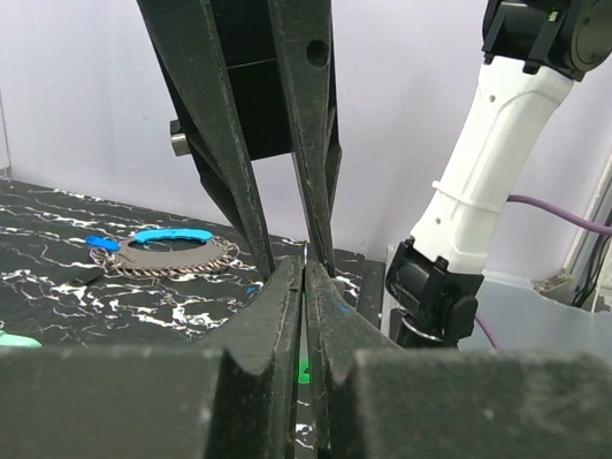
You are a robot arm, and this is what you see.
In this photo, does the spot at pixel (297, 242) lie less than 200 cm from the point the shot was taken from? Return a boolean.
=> True
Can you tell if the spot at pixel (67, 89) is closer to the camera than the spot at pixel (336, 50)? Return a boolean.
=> False
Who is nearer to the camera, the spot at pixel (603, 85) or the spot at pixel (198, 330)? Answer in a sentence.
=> Measured from the camera, the closer of the spot at pixel (603, 85) and the spot at pixel (198, 330) is the spot at pixel (198, 330).
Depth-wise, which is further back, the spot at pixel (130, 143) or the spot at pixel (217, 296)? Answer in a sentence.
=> Between the spot at pixel (217, 296) and the spot at pixel (130, 143), the one that lies farther from the camera is the spot at pixel (130, 143).
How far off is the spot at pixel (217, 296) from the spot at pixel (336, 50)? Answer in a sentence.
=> A straight line from the spot at pixel (336, 50) to the spot at pixel (217, 296) would be 39.8 cm long.
